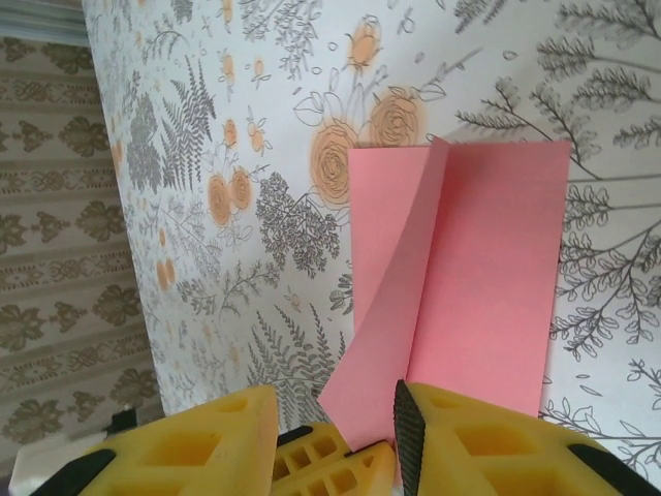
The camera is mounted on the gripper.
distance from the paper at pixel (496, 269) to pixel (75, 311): 678 millimeters
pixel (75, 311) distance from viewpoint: 628 millimeters
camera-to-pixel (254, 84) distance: 245 millimeters
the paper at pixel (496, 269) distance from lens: 140 millimeters
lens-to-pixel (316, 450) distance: 194 millimeters
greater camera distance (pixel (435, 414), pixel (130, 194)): Pixel (130, 194)
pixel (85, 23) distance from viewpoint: 645 millimeters
